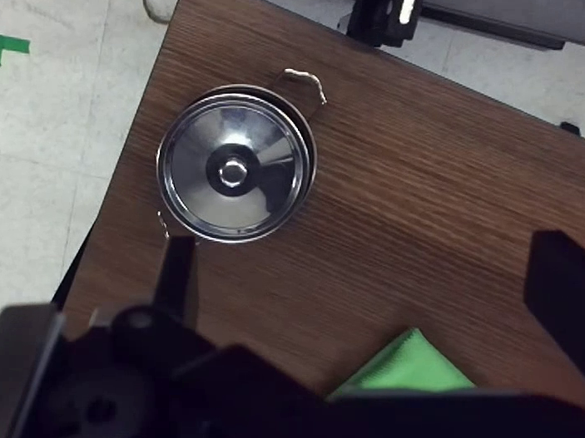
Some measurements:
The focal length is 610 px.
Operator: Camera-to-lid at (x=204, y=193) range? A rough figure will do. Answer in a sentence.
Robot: From the viewpoint of this photo, the lid at (x=204, y=193) is 0.38 m away.
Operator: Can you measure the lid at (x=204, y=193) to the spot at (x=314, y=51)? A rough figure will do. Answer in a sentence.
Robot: The distance separating the lid at (x=204, y=193) and the spot at (x=314, y=51) is roughly 0.12 m.
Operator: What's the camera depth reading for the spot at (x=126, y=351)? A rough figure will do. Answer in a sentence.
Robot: The depth of the spot at (x=126, y=351) is 0.11 m.
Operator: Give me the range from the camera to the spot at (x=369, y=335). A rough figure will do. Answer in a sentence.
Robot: The distance between the lens and the spot at (x=369, y=335) is 0.45 m.
